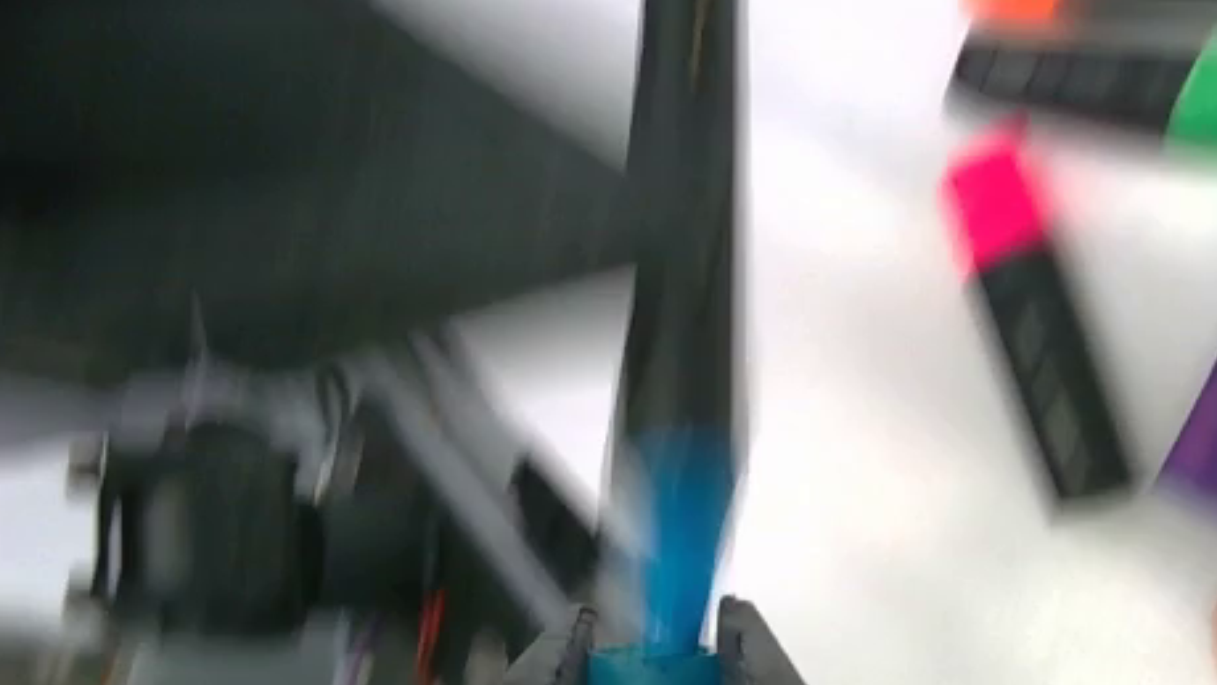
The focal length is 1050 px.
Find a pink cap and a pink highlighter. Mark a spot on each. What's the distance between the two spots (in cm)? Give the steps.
Pink cap: pixel (990, 191), depth ≈ 28.4 cm
Pink highlighter: pixel (1019, 279), depth ≈ 27.6 cm
Gap in the image plane ≈ 2.6 cm
Depth gap = 28.4 - 27.6 = 0.8 cm
Total distance = √(gap in the image plane² + depth gap²) = √(2.6² + 0.8²) = 2.7 cm
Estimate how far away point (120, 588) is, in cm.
37.6
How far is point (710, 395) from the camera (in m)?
0.121
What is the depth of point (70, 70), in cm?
10.9
